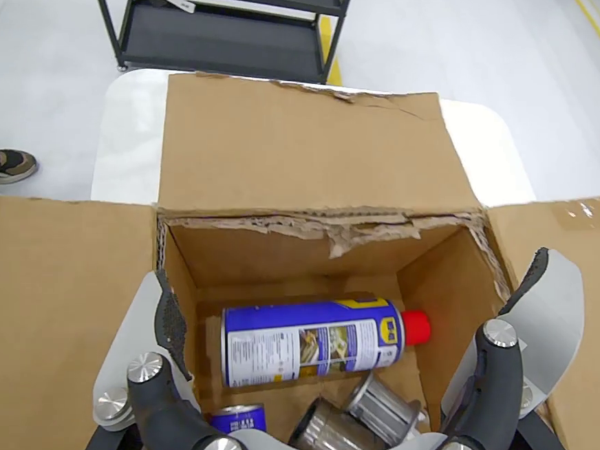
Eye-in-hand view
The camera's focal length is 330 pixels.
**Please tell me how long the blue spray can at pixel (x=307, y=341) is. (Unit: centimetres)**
Approx. 18.8 centimeters

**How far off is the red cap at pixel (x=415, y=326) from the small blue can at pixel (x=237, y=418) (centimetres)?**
Approx. 17.3 centimeters

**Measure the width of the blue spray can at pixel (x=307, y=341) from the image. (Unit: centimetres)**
Approx. 6.3 centimeters

